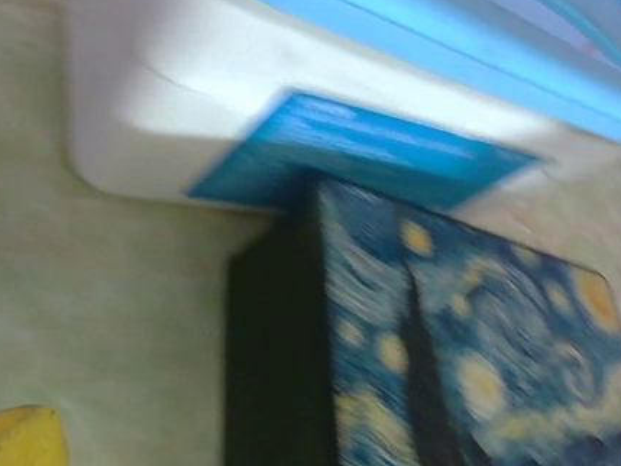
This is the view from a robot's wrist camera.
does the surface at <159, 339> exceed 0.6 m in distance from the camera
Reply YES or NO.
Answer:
NO
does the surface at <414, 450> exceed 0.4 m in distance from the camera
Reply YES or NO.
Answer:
NO
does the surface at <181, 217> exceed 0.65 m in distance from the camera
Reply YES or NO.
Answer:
NO
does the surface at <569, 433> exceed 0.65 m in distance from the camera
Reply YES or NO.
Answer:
NO
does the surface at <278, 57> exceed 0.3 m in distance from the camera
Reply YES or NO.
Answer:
NO
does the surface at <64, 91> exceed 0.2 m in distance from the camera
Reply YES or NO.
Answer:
YES
